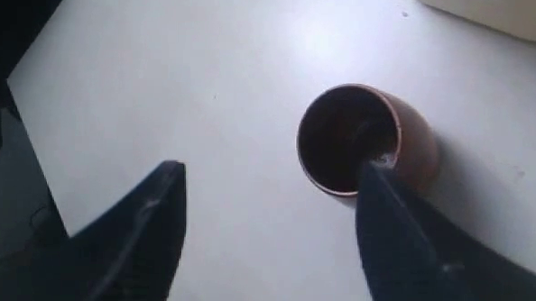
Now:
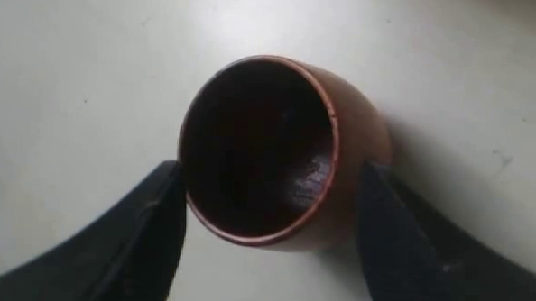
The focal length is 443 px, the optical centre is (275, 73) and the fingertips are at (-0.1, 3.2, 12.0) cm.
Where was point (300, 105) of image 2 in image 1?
[375, 120]
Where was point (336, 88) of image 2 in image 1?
[402, 110]
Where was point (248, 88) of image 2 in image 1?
[342, 104]
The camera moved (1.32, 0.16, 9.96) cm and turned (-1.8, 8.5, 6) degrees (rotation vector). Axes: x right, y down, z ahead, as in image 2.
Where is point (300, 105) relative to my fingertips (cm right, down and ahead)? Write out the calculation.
Match in image 1: (375, 120)
Lens distortion: small
With the camera's turn undone = (375, 120) rotated by (1.8, -8.5, -6) degrees = (311, 98)
Parallax in x = 311 - 300 = 11 px
Pixels from centre = 311 - 275 = 36 px
Depth = (focal length · move right - pixels from centre · move ahead) / parallax = (443 · 1.32 - 36 · 9.96) / 11 = (584.76 - 358.56) / 11 = 226.2 / 11 = 20.6 cm
Right of the camera = (x - centre x) · depth / focal length = (300 - 275) · 20.6 / 443 = 1.2 cm
Down from the camera = (y - centre y) · depth / focal length = (105 - 73) · 20.6 / 443 = 1.5 cm
From the fingertips = (right, down, depth) - fingertips = (1.2, 1.5, 20.6) - (-0.1, 3.2, 12.0) = (1.3, -1.7, 8.6) cm
Between the fingers? no
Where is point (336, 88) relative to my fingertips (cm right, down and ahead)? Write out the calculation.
Match in image 1: (402, 110)
Lens distortion: small
With the camera's turn undone = (402, 110) rotated by (1.8, -8.5, -6) degrees = (336, 85)
Parallax in y = 85 - 88 = -3 px, too small to triangulate
Depth by eye ≈ 16.1 cm
Right of the camera = (x - centre x) · depth / focal length = (336 - 275) · 16.1 / 443 = 2.2 cm
Down from the camera = (y - centre y) · depth / focal length = (88 - 73) · 16.1 / 443 = 0.5 cm
From the fingertips = (right, down, depth) - fingertips = (2.2, 0.5, 16.1) - (-0.1, 3.2, 12.0) = (2.3, -2.7, 4.1) cm
Between the fingers? no
